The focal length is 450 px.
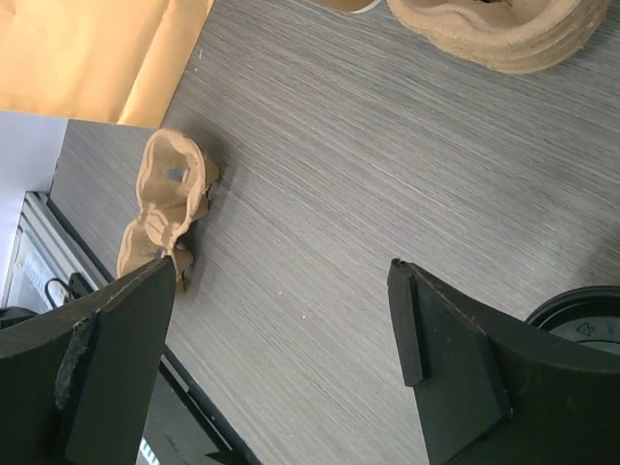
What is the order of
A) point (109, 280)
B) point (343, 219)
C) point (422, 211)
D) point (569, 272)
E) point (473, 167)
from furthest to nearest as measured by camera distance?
1. point (109, 280)
2. point (343, 219)
3. point (422, 211)
4. point (473, 167)
5. point (569, 272)

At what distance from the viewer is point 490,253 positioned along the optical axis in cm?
32.7

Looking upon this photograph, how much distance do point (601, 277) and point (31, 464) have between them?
0.316 metres

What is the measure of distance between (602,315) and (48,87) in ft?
1.520

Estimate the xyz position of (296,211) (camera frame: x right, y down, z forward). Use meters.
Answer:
(-0.013, -0.020, 0.424)

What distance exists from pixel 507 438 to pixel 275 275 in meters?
0.376

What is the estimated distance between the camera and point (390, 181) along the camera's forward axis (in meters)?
0.367

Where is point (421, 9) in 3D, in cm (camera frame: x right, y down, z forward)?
(6.0, -12.0, 23.8)

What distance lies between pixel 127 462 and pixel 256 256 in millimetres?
349

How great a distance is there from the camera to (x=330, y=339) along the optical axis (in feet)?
1.357

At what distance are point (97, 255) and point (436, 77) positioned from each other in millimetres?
530

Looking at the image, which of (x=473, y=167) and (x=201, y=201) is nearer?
(x=473, y=167)

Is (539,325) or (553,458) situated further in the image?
(539,325)

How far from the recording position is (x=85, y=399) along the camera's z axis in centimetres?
8.7

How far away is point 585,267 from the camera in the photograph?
0.294 metres

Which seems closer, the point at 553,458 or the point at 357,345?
the point at 553,458

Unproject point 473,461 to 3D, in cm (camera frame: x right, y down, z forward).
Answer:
(3.2, 4.5, 9.1)

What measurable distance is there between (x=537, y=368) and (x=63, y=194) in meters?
0.758

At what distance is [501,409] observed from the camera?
0.077 meters

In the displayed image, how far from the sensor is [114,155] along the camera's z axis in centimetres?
59.7

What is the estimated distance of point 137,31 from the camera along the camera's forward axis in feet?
1.402

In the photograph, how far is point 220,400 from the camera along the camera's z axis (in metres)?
0.507

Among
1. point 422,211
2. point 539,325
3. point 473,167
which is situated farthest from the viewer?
point 422,211
